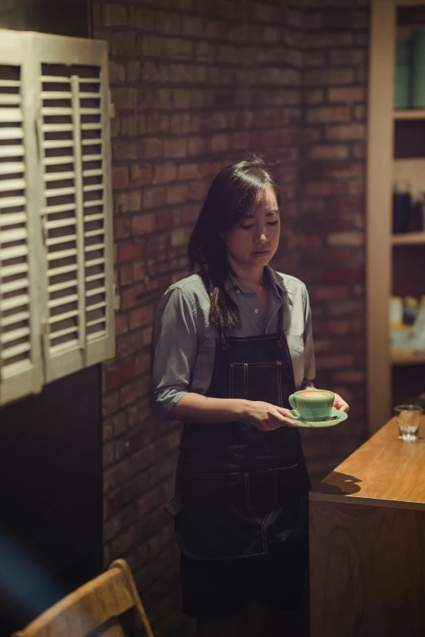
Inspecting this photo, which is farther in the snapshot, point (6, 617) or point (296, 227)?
point (296, 227)

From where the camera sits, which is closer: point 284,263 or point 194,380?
point 194,380

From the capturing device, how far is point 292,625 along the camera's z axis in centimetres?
270

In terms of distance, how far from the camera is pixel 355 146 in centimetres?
416

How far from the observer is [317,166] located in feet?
13.7

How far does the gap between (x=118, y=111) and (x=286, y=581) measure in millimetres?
1497

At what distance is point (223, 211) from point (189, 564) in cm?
97

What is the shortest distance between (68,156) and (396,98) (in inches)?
86.7

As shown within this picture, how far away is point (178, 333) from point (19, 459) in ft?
1.72

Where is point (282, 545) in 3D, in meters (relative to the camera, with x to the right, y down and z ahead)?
(0.19, 0.63, 2.58)

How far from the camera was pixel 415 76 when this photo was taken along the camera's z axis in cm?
414

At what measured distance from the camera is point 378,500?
245 cm

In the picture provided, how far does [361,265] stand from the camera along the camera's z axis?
4.27 meters

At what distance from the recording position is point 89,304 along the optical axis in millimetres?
2594

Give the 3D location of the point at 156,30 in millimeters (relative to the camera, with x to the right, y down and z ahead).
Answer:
(-187, -965, 3127)

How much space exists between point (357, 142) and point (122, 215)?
1.58m

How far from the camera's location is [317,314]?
4285mm

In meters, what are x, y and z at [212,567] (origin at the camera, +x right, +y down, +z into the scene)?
(0.00, 0.68, 2.54)

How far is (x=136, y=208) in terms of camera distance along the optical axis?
305 centimetres

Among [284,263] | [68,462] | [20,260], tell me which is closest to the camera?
[20,260]

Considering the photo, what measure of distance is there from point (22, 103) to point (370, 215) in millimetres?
2345

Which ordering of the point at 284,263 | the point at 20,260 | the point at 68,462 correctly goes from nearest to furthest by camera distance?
the point at 20,260
the point at 68,462
the point at 284,263
